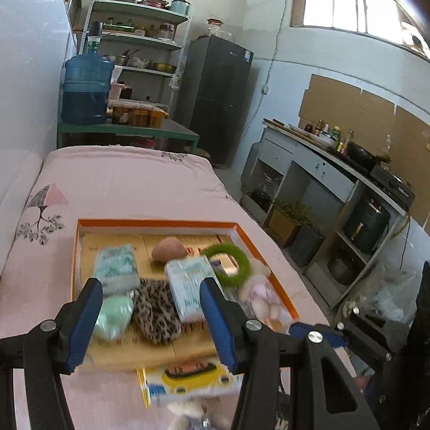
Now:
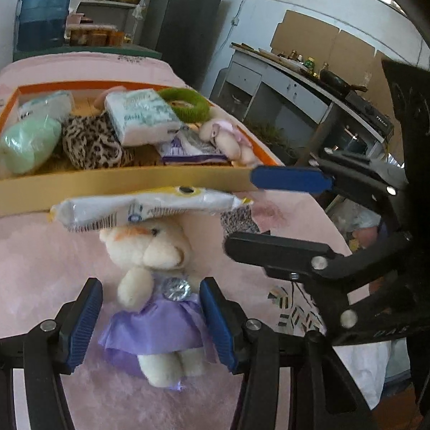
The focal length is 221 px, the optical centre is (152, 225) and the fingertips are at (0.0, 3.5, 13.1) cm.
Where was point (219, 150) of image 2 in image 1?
[253, 311]
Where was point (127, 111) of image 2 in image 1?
[187, 293]
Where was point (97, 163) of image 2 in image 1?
[163, 337]
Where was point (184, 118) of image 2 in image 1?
[228, 284]
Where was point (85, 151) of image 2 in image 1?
[152, 326]
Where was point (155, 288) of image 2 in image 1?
[189, 426]
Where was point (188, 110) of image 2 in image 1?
[233, 279]
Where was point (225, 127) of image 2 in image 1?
[260, 293]
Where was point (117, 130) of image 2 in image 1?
[178, 308]
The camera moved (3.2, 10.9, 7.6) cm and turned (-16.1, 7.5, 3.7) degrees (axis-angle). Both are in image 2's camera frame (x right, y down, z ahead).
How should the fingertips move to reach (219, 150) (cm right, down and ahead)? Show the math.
In image 1: (253, 311)
Lens distortion: too large to triangulate
Estimated depth ≈ 21.7 cm
Right of the camera ≈ 7.1 cm
Down from the camera ≈ -8.0 cm
From the fingertips = (right, down, depth) − fingertips = (7.1, -8.0, 21.7) − (0.0, 3.5, 13.1) = (7.1, -11.5, 8.6) cm
Would closing now pinch that exact spot? no
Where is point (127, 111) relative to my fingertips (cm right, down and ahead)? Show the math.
In image 1: (187, 293)
Lens distortion: too large to triangulate
Estimated depth ≈ 18.1 cm
Right of the camera ≈ -2.3 cm
Down from the camera ≈ -10.4 cm
From the fingertips = (right, down, depth) − fingertips = (-2.3, -10.4, 18.1) − (0.0, 3.5, 13.1) = (-2.3, -13.9, 5.0) cm
Would closing now pinch that exact spot? no
